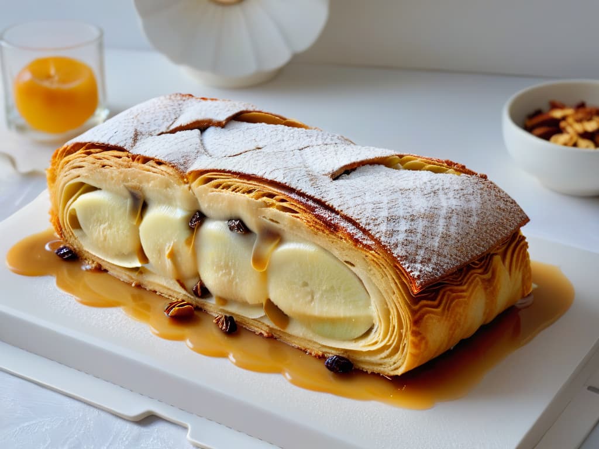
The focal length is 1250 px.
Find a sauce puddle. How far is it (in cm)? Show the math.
Pixel: (292, 359)
Edge pixels: (10, 267), (526, 342)
Span in the image = √((526 - 10)² + (342 - 267)²) = 521 px
Real span ≈ 25.4 cm
Distance = focal length × real span / span in the image = 1250 × 25.4 / 521 = 60.9 cm
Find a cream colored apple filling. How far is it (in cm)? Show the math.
Pixel: (227, 261)
Edge pixels: (69, 208), (373, 314)
Span in the image = √((373 - 69)² + (314 - 208)²) = 322 px
Real span ≈ 15.9 cm
Distance = focal length × real span / span in the image = 1250 × 15.9 / 322 = 61.7 cm
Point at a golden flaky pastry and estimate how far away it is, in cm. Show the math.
Pixel: (292, 230)
Edge pixels: (51, 169), (529, 288)
Span in the image = √((529 - 51)² + (288 - 169)²) = 493 px
Real span ≈ 24.0 cm
Distance = focal length × real span / span in the image = 1250 × 24.0 / 493 = 60.9 cm
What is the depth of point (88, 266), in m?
0.67
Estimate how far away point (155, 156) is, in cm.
62.9
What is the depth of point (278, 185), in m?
0.60
